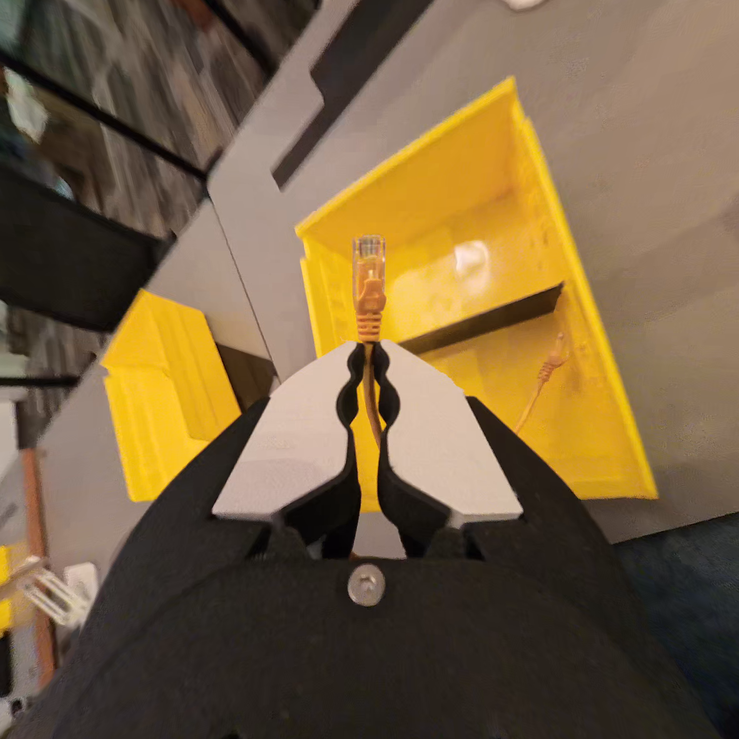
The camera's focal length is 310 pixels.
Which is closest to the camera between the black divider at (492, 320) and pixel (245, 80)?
the black divider at (492, 320)
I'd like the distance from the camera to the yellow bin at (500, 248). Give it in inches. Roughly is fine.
12in
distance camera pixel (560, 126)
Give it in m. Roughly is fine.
0.29m
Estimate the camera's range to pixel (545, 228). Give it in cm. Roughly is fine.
22cm
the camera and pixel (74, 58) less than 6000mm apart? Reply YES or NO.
YES
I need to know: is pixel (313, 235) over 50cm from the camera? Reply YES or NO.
NO
